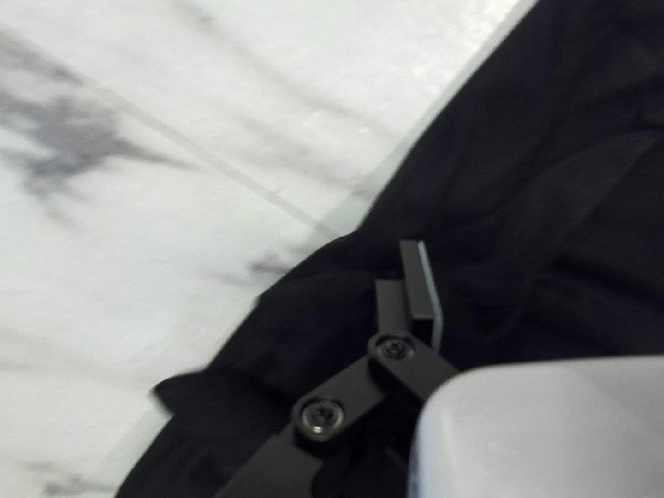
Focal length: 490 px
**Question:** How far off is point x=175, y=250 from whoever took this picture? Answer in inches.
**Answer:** Around 7.8 inches

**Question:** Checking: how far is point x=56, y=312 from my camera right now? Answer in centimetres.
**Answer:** Around 20.7 centimetres

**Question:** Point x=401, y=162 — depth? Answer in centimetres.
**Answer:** Around 18.8 centimetres

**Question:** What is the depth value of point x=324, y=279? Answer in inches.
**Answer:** Around 7.7 inches

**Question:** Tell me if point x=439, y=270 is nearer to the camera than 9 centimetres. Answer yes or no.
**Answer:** No

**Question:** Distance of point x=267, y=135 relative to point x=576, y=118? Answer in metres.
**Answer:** Around 0.117 metres

